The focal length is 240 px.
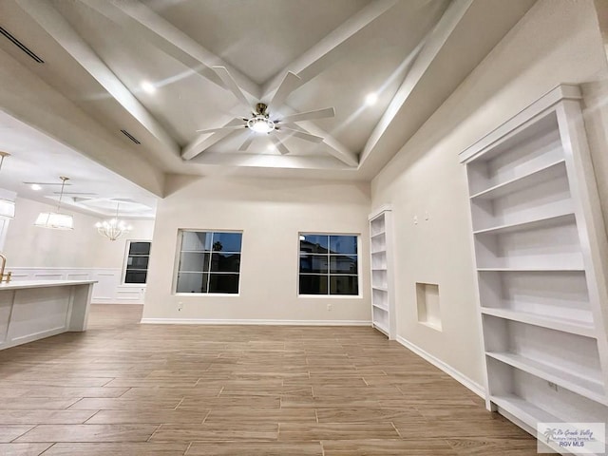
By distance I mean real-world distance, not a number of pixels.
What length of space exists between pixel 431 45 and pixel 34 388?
4.72m

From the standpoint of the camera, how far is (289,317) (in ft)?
16.0

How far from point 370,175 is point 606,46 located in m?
3.97

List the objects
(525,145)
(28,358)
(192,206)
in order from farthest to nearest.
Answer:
(192,206), (28,358), (525,145)

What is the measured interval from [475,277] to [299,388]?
182 cm

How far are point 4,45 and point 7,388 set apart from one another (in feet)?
9.79

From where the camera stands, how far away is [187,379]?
2.37 m

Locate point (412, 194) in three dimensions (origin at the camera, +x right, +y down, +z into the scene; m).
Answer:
(1.58, -0.49, 3.56)

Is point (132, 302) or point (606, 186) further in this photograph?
point (132, 302)

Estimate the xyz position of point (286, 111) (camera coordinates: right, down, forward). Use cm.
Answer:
(-26, -171, 359)

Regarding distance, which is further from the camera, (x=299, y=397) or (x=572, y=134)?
(x=299, y=397)

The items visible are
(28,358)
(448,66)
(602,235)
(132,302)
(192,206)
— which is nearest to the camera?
(602,235)

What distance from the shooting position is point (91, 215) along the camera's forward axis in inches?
306

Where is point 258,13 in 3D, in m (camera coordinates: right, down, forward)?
(-0.43, -2.03, 2.32)

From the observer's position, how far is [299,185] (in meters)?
5.37

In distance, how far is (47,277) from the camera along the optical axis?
260 inches

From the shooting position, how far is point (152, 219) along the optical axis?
807cm

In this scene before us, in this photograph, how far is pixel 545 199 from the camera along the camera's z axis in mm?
1691

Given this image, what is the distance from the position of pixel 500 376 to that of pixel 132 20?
4.23 meters

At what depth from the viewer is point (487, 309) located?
6.32 feet

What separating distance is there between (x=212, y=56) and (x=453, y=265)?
11.4 feet

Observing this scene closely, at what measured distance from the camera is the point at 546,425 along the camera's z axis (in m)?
1.49

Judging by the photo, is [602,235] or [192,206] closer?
[602,235]
